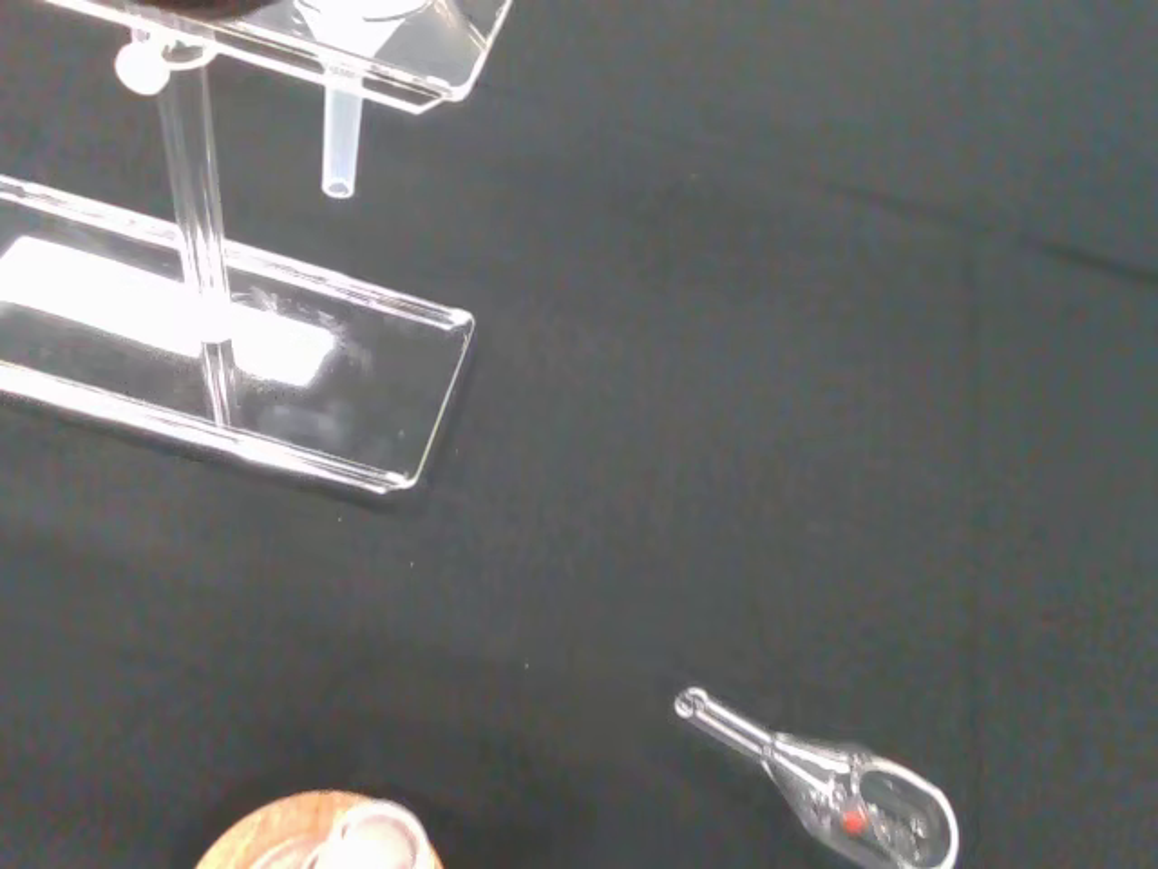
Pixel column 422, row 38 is 188 millimetres above the work surface.
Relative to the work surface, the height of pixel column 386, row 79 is 184 millimetres.
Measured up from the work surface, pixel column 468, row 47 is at 188 millimetres.
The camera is 380 millimetres above the work surface.
